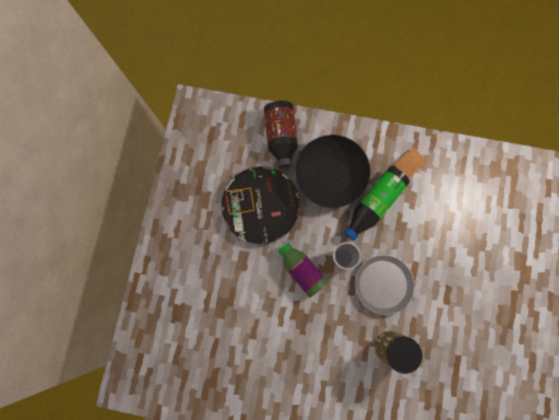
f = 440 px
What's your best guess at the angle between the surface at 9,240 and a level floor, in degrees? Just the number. 90
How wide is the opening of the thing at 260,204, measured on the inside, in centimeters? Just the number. 17
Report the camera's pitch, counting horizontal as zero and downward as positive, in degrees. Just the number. 79
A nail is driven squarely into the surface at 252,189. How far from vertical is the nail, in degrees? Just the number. 1
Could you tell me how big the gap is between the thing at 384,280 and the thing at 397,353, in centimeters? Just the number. 3
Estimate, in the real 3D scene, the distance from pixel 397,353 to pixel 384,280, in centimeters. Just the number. 18
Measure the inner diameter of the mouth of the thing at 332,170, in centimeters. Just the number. 16
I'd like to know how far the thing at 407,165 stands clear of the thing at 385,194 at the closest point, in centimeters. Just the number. 1
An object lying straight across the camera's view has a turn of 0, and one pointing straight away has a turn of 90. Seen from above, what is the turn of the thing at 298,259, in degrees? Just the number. 50
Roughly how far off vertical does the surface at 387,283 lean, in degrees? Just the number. 90
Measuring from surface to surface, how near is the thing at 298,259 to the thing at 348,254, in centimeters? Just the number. 3
